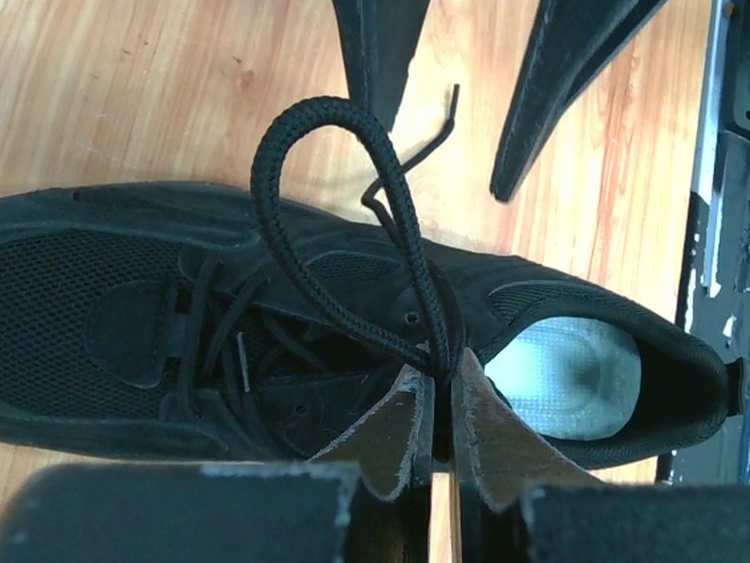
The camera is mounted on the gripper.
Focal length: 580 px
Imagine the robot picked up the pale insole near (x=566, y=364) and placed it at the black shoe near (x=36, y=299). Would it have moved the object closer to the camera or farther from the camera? closer
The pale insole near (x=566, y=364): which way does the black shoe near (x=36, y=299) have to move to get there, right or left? right
